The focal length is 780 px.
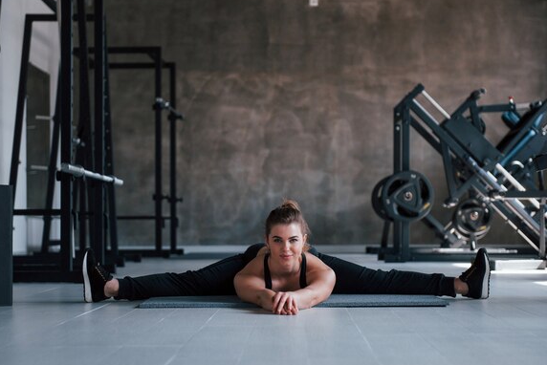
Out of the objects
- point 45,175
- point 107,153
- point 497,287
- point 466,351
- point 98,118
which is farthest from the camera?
point 45,175

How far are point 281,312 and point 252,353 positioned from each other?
866 mm

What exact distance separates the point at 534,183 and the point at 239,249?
13.3 feet

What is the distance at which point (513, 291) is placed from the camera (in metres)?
4.36

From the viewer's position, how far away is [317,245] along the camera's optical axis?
10.8 metres

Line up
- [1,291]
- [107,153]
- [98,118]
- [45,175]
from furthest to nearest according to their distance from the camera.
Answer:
[45,175] → [107,153] → [98,118] → [1,291]

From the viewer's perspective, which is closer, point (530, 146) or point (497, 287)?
point (497, 287)

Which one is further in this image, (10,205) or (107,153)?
(107,153)

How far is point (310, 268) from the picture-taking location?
3371 millimetres

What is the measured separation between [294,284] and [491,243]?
7860 millimetres

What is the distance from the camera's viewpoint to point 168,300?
3642mm

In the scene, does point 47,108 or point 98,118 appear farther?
point 47,108

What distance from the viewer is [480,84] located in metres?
10.8

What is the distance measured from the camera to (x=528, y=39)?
1088 centimetres

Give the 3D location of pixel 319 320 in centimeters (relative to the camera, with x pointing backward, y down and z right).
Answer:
(-297, 53, 18)

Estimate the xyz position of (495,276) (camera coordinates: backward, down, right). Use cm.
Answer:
(-561, 68, 161)

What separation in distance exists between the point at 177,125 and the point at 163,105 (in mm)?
2884

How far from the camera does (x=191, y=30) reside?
36.0 feet

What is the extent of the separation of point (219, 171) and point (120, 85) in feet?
6.03

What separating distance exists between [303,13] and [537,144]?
14.6 feet

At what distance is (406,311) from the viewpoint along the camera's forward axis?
3.29 meters

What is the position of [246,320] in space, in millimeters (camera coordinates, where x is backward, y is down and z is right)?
(-2987, 530, -105)

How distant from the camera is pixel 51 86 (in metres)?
9.57
